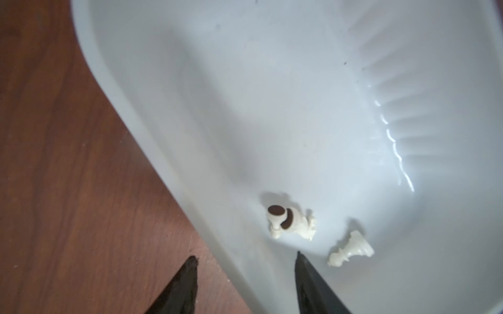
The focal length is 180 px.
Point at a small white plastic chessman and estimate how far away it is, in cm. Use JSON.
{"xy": [359, 246], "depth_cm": 15.1}
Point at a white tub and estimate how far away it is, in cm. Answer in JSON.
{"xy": [327, 107], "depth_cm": 14.2}
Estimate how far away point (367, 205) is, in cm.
15.4
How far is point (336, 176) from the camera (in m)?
0.148
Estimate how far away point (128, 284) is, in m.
0.134
